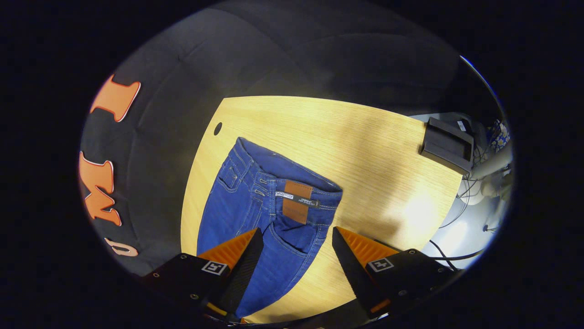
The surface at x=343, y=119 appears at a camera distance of 19.8cm.
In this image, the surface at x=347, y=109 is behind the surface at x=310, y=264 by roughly 3.1cm.
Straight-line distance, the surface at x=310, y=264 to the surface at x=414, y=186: 18.2cm.
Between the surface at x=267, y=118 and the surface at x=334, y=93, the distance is 52.4cm.
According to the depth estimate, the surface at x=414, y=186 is 12.5cm from the camera.
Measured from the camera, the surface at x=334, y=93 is 62.8cm away.
